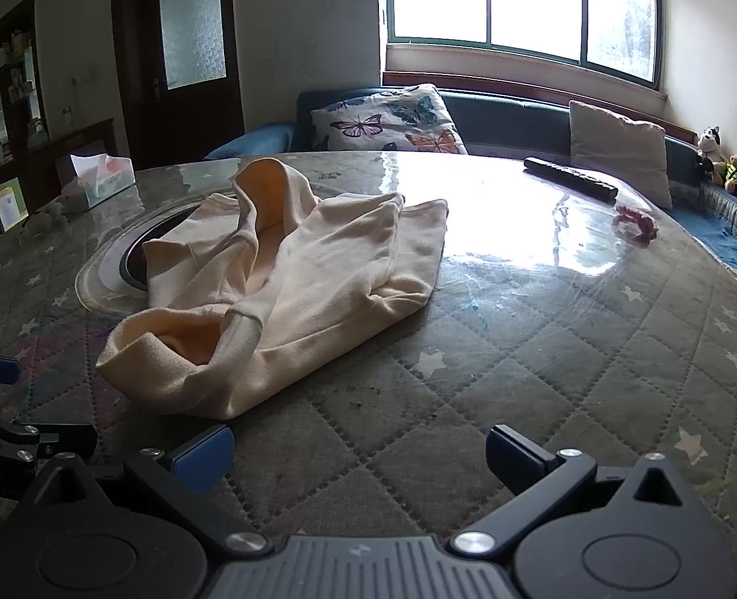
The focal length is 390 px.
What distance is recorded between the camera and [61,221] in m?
0.508

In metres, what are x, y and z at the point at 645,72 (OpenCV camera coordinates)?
(2.085, -1.788, 2.018)

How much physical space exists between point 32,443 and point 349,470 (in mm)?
148

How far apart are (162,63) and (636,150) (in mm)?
2887

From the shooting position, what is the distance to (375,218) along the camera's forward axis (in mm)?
347

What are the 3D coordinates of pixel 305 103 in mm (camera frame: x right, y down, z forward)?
(-314, -1008, 1803)

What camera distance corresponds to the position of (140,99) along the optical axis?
2.030 meters

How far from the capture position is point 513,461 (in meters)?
0.105

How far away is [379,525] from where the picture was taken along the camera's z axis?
14.0 centimetres

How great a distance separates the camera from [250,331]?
17.5 cm

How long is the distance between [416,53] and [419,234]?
2448mm

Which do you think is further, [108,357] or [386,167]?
[386,167]

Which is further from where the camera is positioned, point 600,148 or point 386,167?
point 600,148

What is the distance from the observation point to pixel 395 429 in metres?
0.181

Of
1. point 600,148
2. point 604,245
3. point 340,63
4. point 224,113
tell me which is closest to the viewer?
point 604,245

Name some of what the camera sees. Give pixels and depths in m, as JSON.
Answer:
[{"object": "remote control", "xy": [569, 175], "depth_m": 0.540}]

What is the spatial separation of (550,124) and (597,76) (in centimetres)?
104.2

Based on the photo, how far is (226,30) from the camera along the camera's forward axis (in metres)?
1.708
